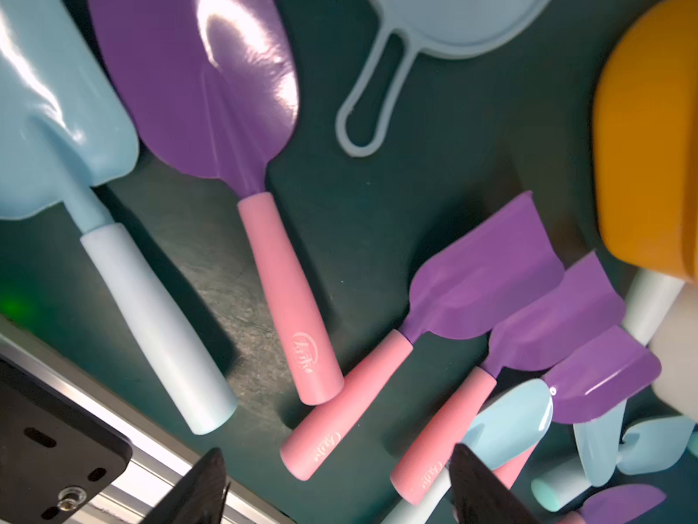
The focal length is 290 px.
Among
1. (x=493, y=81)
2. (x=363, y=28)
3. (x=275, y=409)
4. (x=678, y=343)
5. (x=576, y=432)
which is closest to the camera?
(x=363, y=28)

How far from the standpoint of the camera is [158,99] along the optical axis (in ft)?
0.395

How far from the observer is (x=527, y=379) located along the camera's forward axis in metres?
0.233

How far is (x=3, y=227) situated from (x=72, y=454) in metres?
0.114

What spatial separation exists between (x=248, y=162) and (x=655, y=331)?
1.007ft

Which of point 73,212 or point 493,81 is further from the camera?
point 493,81

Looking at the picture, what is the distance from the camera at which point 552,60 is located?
0.551 ft

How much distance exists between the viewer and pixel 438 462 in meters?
0.197

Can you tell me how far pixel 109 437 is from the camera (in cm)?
15.7

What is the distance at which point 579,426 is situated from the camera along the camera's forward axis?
256mm

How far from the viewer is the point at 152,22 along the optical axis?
0.113m

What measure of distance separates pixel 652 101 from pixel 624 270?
0.131 meters

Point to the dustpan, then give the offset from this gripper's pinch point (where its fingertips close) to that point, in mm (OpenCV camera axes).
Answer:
(376, 90), offset (17, -133, 55)

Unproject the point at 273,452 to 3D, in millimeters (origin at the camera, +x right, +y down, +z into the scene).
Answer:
(-53, 124, 195)

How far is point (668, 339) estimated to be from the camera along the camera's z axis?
0.769 ft

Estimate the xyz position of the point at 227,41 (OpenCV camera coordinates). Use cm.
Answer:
(-4.9, -8.3, 12.1)

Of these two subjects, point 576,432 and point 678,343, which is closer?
point 678,343

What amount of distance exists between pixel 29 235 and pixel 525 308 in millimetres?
271
